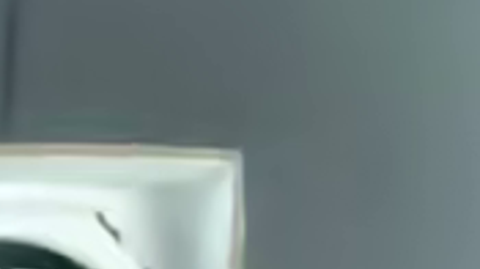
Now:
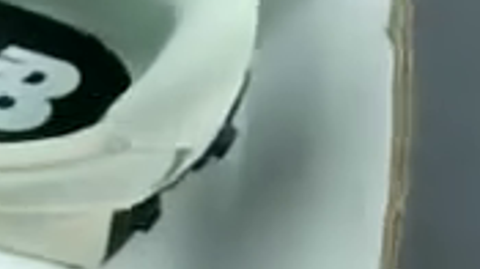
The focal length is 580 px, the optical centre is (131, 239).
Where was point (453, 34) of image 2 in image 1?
[315, 120]
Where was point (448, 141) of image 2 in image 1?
[309, 210]
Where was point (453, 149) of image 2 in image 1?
[314, 214]
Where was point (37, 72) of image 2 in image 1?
out of view
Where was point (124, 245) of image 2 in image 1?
out of view
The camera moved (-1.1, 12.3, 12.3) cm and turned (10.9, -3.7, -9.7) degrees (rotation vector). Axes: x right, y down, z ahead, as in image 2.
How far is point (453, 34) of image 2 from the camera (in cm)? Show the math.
In image 1: (315, 120)
Lens distortion: too large to triangulate
Estimated depth ≈ 25.8 cm
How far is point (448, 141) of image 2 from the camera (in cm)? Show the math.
In image 1: (309, 210)
Lens distortion: too large to triangulate
Estimated depth ≈ 25.0 cm
